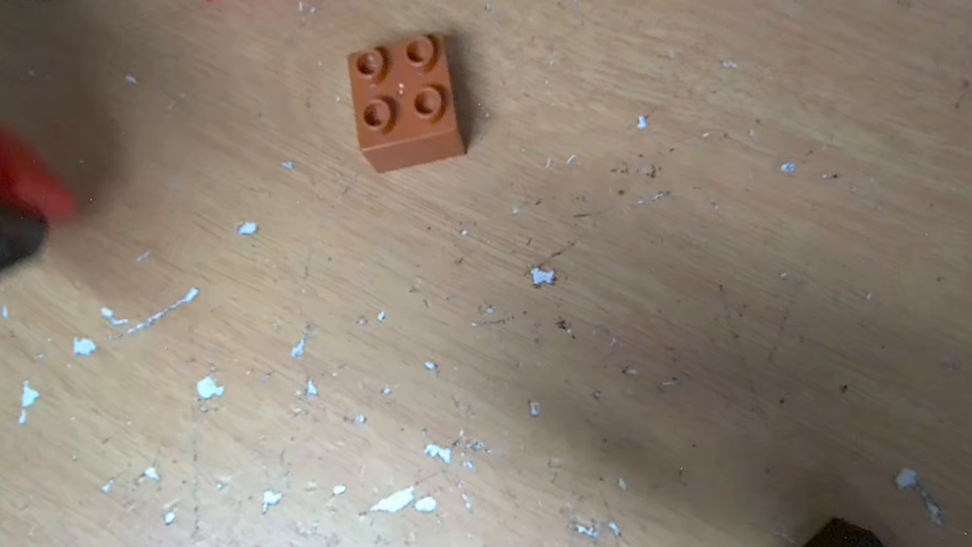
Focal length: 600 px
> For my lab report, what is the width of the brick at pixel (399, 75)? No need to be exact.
3cm
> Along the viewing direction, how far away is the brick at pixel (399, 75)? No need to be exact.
19cm
